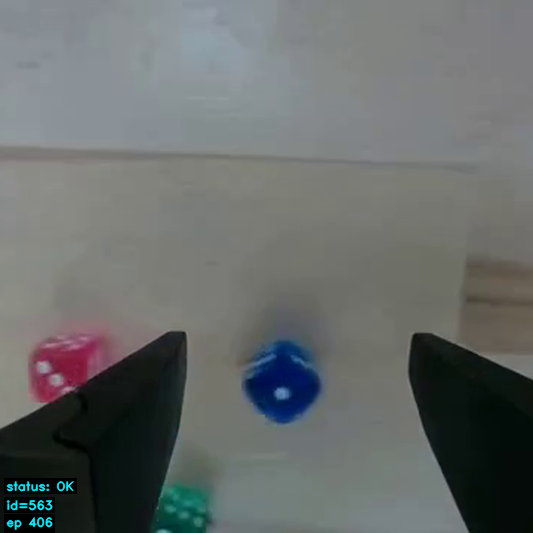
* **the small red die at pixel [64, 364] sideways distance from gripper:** 0.05 m left
